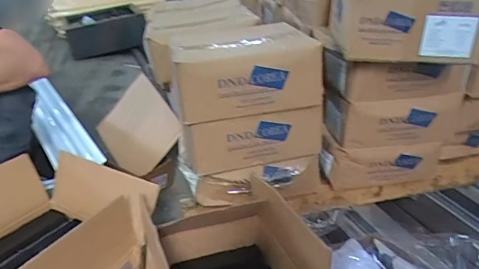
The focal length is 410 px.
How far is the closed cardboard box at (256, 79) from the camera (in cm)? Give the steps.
Opposite edges: (172, 81), (322, 61)
Real span: about 35.6 cm
Span in pixels = sqrt((322 - 172)^2 + (81 - 61)^2) = 151 px
Distance from the camera = focal length * real span / span in pixels = 410 * 35.6 / 151 = 96.7 cm
